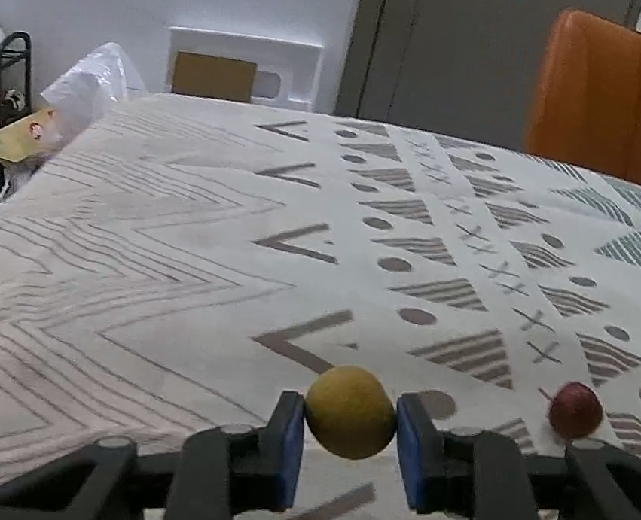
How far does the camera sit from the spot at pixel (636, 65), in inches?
Its depth is about 28.4 inches.
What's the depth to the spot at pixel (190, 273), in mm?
About 256 millimeters from the camera.
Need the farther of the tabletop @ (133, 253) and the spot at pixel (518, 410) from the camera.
That's the tabletop @ (133, 253).
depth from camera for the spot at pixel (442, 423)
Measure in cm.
Around 21.1 centimeters.
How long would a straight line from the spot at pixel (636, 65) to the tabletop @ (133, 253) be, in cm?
Looks like 79.1 centimeters.
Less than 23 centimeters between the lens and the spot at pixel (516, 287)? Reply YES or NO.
NO
